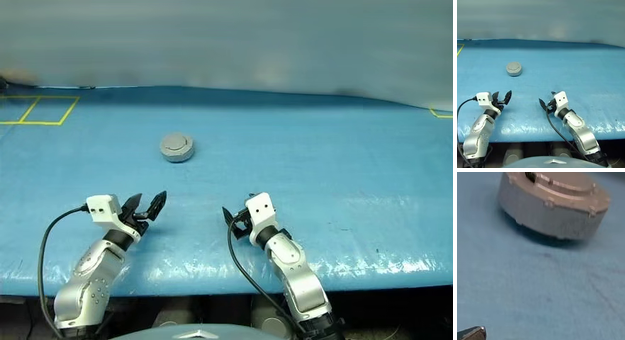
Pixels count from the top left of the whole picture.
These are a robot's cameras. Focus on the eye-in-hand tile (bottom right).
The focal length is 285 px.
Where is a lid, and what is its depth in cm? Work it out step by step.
Pixel: (562, 176)
Endpoints: (501, 178), (602, 218)
Size in pixels = √((602 - 501)² + (218 - 178)²) = 109 px
Physical size ≈ 8.7 cm
Distance from the camera = focal length · physical size / size in pixels = 285 · 8.7 / 109 = 22.7 cm
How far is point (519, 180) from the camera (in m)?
0.214
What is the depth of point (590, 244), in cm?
26.3
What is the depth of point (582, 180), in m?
0.236
